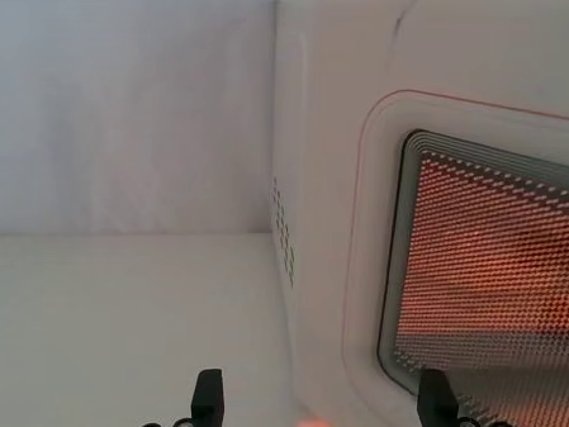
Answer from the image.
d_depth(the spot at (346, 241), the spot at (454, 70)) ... 56 millimetres
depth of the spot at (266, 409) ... 343 millimetres
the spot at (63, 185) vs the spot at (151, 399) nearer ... The spot at (151, 399)
